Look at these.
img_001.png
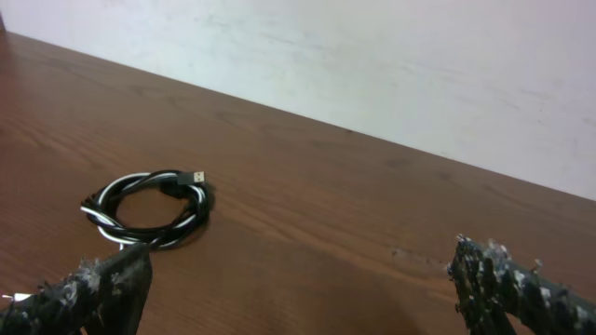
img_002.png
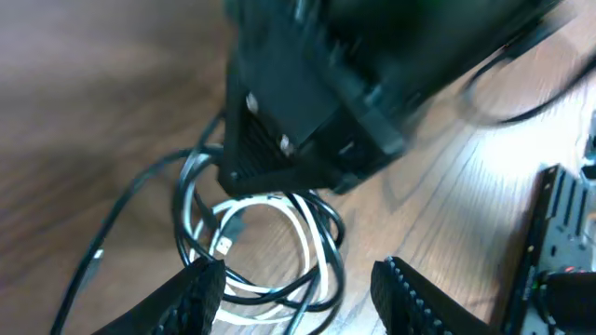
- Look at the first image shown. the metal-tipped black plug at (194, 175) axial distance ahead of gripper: 24.6 centimeters
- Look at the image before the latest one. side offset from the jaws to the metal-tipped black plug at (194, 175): left 11.9 centimeters
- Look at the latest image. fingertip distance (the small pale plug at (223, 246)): 19.1 centimeters
